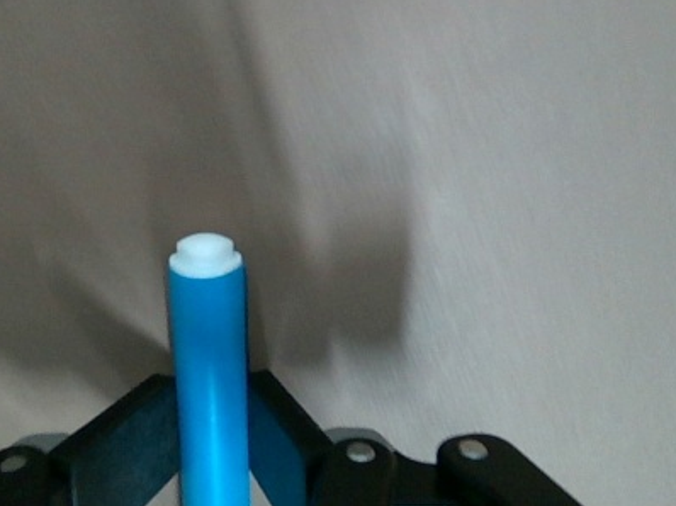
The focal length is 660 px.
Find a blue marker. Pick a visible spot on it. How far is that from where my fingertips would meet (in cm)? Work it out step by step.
Where the fingertips would meet: pixel (212, 398), depth ≈ 16.4 cm
Blue marker: pixel (208, 291), depth ≈ 12.9 cm
Forward = object depth - fingertip depth = 12.9 - 16.4 = -3.5 cm
Right of the fingertips ≈ 0.1 cm
Down from the fingertips ≈ -3.4 cm
Straight-line distance = sqrt(forward^2 + right^2 + down^2) = sqrt((-3.5)^2 + 0.1^2 + (-3.4)^2) = 4.9 cm
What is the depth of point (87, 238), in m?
0.14
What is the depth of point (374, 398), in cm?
14.8
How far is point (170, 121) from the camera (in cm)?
13.1
